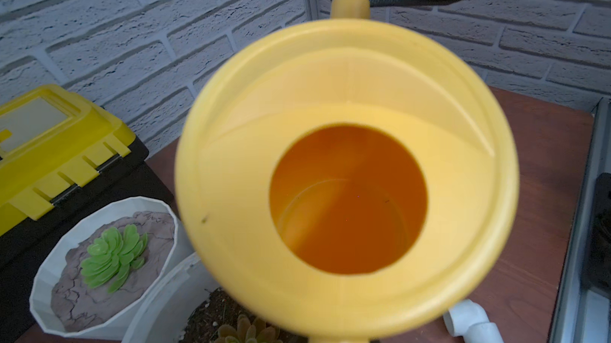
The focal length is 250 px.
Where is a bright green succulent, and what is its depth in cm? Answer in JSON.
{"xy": [115, 251], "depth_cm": 26.0}
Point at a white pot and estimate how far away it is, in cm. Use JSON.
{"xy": [107, 331], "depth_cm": 22.6}
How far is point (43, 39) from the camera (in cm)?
38.1
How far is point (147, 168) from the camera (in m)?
0.392
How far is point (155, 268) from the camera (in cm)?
26.7
